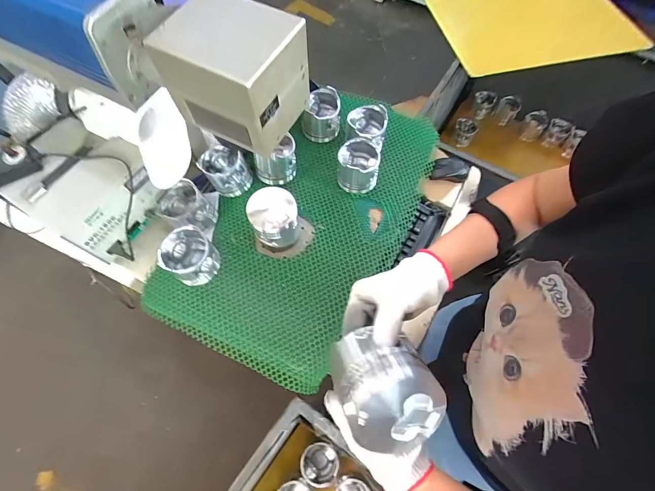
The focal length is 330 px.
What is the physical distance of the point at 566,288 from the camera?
25.6 cm

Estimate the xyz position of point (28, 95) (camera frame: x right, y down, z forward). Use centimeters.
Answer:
(-53.7, -27.0, 58.7)

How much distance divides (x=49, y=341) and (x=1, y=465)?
0.543m

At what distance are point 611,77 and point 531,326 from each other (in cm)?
146.9

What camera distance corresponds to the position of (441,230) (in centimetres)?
77.7

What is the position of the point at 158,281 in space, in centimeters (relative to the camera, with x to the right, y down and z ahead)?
(-33.7, 7.2, 65.1)

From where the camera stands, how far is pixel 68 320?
1.774m

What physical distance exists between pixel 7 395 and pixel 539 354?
2.216 meters

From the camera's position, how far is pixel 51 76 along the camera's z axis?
16.89 inches

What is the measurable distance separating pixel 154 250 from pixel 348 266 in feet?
1.418

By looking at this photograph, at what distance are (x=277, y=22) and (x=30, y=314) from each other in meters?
2.102

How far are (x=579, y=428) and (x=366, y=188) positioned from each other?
0.567 metres

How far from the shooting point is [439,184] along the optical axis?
0.799 metres

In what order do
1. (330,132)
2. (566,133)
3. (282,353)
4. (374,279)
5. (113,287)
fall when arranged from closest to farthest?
(374,279), (282,353), (330,132), (113,287), (566,133)

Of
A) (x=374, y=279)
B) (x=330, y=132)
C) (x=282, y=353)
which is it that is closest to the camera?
(x=374, y=279)

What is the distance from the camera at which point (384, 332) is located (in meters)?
0.318

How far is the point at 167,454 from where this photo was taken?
1198mm

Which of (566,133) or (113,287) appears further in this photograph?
(566,133)

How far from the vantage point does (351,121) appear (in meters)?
0.739

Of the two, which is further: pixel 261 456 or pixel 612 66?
pixel 612 66

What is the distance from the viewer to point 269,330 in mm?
604

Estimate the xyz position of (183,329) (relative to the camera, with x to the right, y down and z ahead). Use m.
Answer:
(-0.268, 0.157, 0.609)

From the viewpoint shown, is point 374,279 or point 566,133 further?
point 566,133
